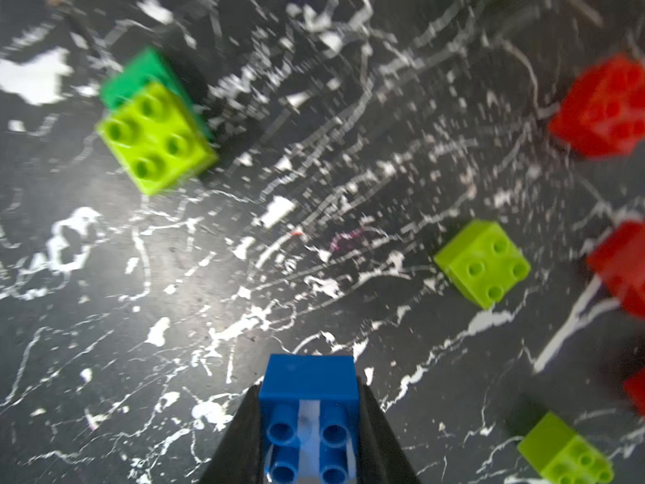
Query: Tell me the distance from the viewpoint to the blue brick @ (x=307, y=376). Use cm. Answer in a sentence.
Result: Relative to the camera, the blue brick @ (x=307, y=376) sits at a depth of 8.7 cm.
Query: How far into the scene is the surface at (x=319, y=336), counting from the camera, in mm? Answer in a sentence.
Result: The range from the camera to the surface at (x=319, y=336) is 165 mm.
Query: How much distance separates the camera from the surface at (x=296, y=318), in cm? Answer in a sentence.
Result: Seen from the camera, the surface at (x=296, y=318) lies at a depth of 16.3 cm.
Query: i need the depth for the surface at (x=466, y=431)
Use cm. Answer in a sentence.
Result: Seen from the camera, the surface at (x=466, y=431) lies at a depth of 18.0 cm.
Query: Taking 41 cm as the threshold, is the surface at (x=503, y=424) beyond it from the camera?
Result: No
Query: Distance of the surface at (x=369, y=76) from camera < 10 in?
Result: Yes
